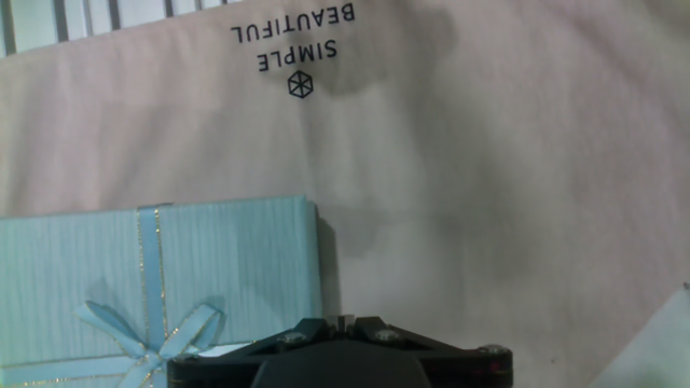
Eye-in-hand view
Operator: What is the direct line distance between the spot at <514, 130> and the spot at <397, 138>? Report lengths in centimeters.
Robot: 7.5 cm.
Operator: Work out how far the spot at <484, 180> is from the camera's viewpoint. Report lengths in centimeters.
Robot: 31.4 cm.
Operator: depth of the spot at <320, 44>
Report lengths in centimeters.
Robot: 32.4 cm.
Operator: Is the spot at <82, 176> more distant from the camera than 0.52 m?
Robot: No.
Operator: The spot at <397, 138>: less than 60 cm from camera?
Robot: Yes.
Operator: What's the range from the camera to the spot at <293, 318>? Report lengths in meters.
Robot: 0.244 m.
